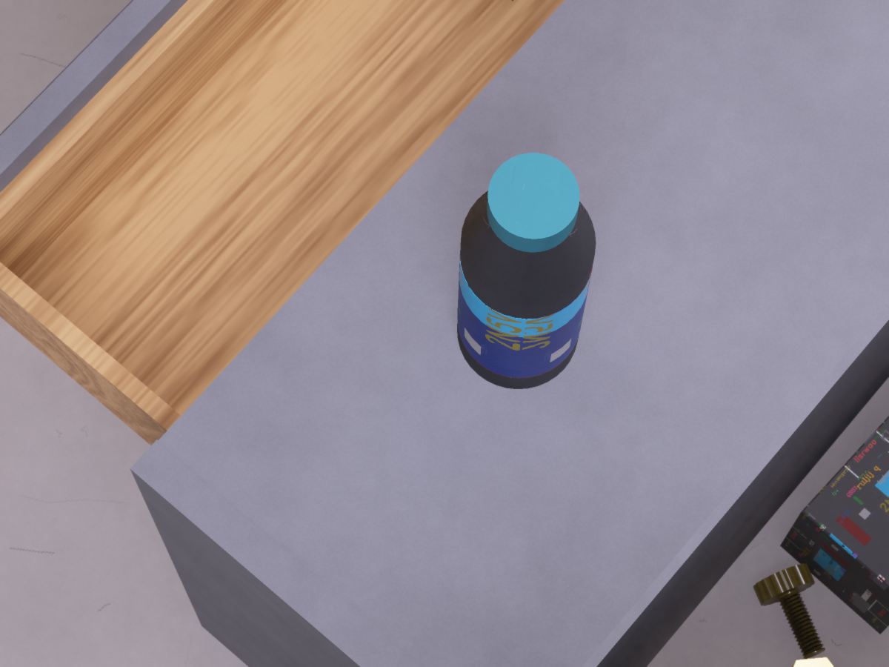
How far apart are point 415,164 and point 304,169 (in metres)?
0.113

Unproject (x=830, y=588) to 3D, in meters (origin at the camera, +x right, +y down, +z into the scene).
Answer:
(0.192, 0.127, 1.225)

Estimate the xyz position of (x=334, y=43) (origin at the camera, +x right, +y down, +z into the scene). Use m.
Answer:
(-0.048, -0.127, 1.081)

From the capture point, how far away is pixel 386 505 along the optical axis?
0.920 metres

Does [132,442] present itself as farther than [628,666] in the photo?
Yes

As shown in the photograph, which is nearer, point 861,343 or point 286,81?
point 861,343

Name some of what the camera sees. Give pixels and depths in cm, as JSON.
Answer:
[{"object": "bottle", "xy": [524, 273], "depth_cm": 82.4}]

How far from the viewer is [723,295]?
3.105ft

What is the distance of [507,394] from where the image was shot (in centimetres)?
93.4

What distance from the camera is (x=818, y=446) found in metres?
1.148

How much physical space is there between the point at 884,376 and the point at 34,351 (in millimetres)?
430

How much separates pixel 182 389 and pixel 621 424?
0.670ft

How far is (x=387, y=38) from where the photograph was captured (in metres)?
1.082

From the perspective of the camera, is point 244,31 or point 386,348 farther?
point 244,31

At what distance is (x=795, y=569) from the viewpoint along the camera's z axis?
120.4 cm

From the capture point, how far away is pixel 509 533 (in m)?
0.917

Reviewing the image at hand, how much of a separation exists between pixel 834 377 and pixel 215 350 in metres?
0.265

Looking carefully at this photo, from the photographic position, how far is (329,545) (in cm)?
91.6
